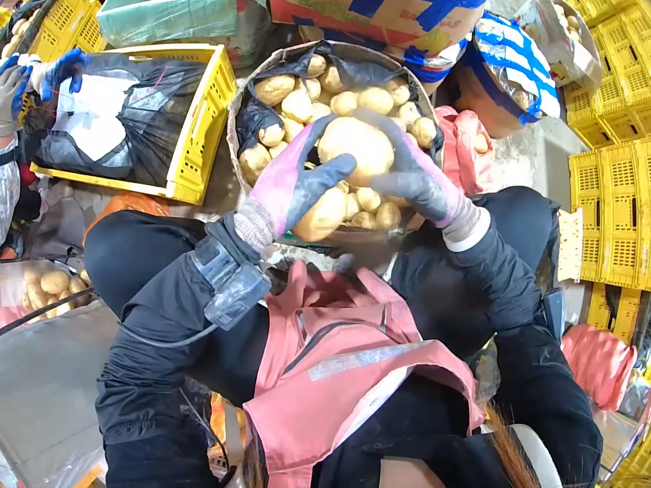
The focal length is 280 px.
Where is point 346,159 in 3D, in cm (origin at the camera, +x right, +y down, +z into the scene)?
(2.3, -9.0, 28.7)

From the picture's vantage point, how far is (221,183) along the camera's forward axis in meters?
0.773

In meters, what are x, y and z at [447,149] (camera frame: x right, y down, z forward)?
(0.328, -0.252, 0.655)

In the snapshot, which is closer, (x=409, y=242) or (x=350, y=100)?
(x=350, y=100)

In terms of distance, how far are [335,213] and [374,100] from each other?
373 mm

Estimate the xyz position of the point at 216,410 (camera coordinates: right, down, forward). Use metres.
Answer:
(-0.225, 0.353, 0.473)

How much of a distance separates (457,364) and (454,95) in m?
0.868

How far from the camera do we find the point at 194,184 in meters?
0.642

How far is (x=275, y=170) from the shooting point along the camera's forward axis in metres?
0.287

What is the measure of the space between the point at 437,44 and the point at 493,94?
0.966ft

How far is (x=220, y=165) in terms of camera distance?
2.496ft

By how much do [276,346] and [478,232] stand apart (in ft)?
1.095

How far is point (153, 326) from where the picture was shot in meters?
0.244

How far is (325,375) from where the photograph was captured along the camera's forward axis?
0.289 metres

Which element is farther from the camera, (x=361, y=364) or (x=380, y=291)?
(x=380, y=291)

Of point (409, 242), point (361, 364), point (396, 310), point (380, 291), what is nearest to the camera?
point (361, 364)

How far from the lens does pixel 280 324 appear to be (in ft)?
1.450

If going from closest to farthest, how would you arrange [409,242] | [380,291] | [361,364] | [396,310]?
[361,364]
[396,310]
[380,291]
[409,242]

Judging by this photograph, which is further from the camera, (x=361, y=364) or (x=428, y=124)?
(x=428, y=124)

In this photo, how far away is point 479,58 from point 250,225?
2.556 feet

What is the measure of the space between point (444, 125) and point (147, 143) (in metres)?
0.746

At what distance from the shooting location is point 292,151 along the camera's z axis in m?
0.295

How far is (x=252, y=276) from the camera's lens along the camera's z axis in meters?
0.245
